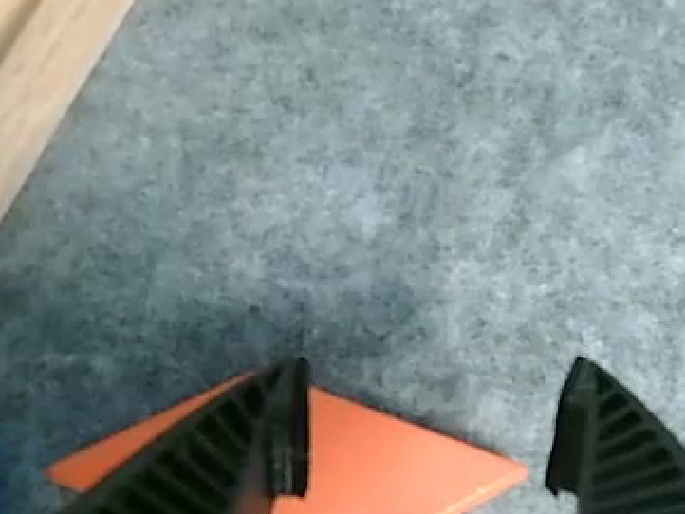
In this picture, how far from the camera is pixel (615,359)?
~6.2 in
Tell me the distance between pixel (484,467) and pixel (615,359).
~1.4 in
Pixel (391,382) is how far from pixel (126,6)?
~3.0 in
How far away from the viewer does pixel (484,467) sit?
~5.6 in
